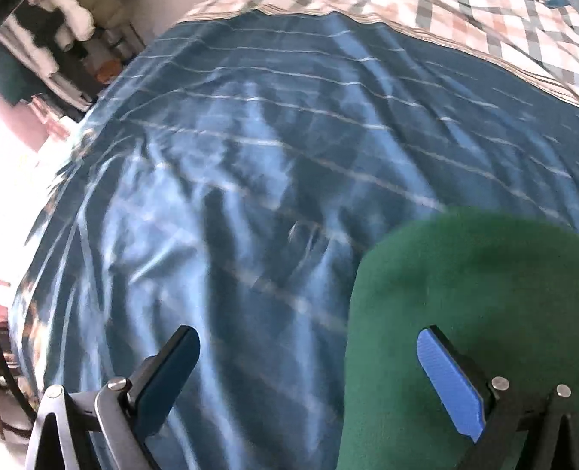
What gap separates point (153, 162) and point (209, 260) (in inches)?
7.15

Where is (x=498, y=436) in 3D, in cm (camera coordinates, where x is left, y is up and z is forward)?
(-4.9, -4.8, 3.4)

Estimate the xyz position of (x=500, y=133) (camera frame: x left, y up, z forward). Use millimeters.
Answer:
(-249, 127, 225)

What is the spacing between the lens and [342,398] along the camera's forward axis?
6.87 inches

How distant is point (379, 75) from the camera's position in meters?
0.29

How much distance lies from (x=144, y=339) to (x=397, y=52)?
50.1 centimetres

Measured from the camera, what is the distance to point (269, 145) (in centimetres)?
28.0

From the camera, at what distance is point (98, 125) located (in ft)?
1.26

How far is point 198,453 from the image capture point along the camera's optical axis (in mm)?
174

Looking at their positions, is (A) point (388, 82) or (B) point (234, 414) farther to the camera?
(A) point (388, 82)

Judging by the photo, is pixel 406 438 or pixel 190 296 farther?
pixel 190 296

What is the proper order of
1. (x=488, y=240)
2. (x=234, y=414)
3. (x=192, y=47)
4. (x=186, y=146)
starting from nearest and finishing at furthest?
(x=488, y=240)
(x=234, y=414)
(x=186, y=146)
(x=192, y=47)

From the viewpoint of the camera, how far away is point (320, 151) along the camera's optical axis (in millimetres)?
264

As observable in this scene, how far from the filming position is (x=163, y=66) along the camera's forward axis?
395 mm

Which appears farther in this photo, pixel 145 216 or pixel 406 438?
pixel 145 216

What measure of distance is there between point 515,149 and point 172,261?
1.320ft

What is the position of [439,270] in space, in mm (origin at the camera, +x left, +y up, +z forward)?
(-87, -20, 137)

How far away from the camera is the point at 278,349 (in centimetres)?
20.2

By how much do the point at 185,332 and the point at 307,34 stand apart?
1.497 feet

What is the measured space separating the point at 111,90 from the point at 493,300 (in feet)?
2.31

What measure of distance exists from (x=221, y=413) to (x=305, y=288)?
136 mm

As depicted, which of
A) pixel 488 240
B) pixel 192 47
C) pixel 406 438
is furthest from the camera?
pixel 192 47

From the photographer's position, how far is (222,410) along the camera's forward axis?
7.46 inches
